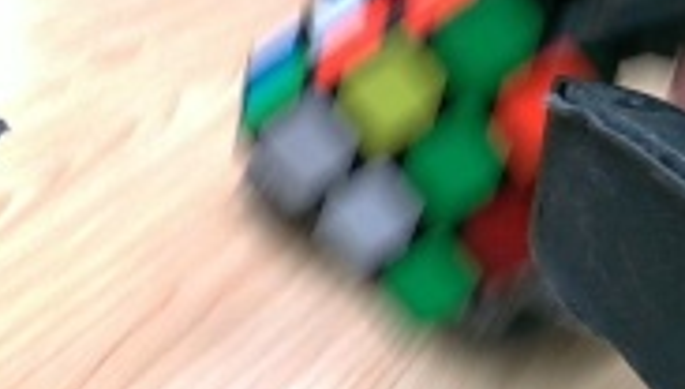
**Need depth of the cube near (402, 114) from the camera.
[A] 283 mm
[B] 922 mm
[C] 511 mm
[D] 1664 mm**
[A] 283 mm

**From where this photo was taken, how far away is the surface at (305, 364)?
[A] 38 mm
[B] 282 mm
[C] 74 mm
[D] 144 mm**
[B] 282 mm

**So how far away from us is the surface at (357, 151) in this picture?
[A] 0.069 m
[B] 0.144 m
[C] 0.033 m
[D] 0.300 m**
[D] 0.300 m

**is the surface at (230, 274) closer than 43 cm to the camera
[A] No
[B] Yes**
[B] Yes

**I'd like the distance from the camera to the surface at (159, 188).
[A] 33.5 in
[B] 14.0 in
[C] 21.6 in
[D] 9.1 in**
[B] 14.0 in

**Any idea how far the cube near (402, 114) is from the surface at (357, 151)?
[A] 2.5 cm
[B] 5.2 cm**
[A] 2.5 cm

